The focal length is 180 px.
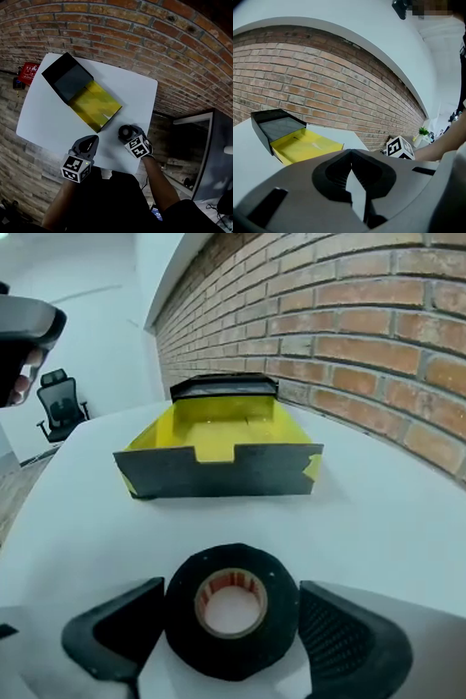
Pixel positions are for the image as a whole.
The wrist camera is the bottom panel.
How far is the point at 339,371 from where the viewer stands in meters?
0.346

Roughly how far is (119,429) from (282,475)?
1.343 ft

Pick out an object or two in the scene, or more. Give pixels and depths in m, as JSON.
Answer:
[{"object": "yellow tray", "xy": [218, 434], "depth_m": 0.318}, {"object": "tape roll", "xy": [233, 610], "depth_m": 0.090}]

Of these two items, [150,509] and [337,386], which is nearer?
[150,509]

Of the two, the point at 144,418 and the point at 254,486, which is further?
the point at 144,418

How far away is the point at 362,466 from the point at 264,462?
0.172 m

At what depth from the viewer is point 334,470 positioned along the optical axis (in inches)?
8.75

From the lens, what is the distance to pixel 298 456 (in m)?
0.153

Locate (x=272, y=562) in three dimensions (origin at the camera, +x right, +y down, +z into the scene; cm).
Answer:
(2.3, 5.5, 9.6)

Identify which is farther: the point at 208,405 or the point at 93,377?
the point at 93,377

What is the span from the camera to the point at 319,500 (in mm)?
176

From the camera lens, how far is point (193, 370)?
116.1 cm

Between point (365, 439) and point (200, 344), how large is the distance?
1.005m

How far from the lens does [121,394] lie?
90.40 inches

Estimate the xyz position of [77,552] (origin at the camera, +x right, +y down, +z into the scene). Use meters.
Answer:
(-0.140, 0.074, 0.125)

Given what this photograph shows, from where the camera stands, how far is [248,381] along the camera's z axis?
44.6cm

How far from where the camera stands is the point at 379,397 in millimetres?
285

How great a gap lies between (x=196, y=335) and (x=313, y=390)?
890 mm
